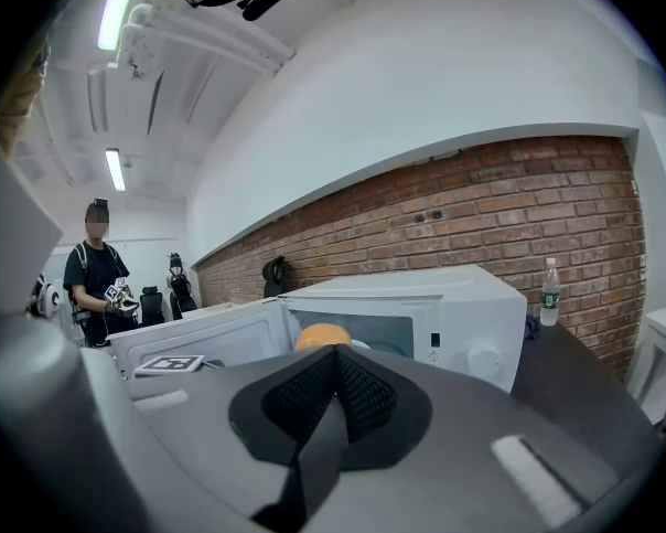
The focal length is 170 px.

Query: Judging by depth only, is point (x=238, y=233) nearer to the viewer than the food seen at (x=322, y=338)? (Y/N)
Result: N.
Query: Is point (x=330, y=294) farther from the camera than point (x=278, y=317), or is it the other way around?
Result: Point (x=278, y=317).
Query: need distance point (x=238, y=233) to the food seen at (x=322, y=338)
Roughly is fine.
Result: About 1347mm.
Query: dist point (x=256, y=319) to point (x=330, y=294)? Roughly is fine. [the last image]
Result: About 166mm.
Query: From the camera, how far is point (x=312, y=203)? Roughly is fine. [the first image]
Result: About 925mm.
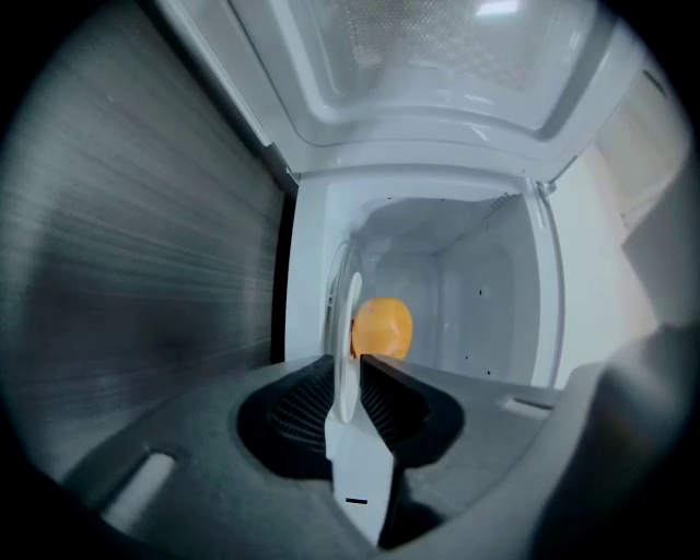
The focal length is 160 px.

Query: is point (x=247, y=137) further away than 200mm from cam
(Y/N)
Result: N.
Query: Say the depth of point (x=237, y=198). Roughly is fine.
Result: About 90mm.
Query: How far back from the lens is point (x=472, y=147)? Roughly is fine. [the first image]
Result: About 422mm.
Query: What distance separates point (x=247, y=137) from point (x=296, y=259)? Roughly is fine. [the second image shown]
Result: About 94mm.
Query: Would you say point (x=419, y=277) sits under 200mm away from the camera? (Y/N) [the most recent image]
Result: N.
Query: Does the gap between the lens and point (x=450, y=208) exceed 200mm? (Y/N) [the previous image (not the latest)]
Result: Y.
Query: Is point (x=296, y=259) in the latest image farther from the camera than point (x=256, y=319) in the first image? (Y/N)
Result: N.
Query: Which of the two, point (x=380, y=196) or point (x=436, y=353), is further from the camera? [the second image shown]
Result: Point (x=436, y=353).
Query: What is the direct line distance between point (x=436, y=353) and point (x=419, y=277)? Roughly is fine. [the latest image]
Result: About 172mm.
